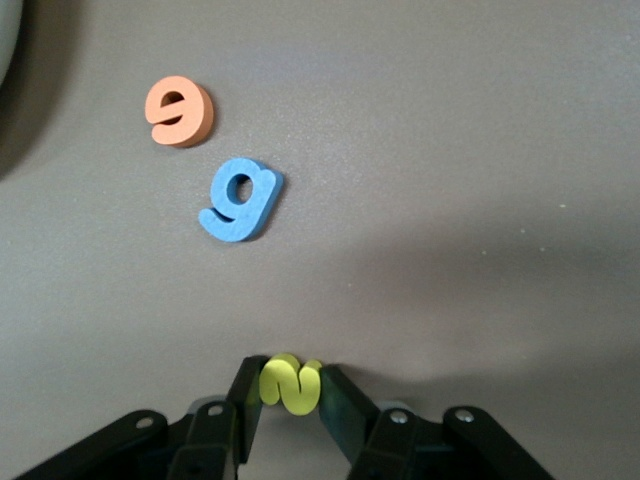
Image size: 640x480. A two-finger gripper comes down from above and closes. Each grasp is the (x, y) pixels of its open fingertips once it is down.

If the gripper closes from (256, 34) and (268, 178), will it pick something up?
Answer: No

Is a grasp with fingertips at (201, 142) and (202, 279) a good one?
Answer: No

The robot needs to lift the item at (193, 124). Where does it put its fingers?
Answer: [[161, 172], [206, 57]]

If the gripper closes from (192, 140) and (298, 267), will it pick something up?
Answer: No

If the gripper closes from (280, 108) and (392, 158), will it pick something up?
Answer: No

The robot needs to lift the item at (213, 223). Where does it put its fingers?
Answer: [[194, 173], [292, 229]]

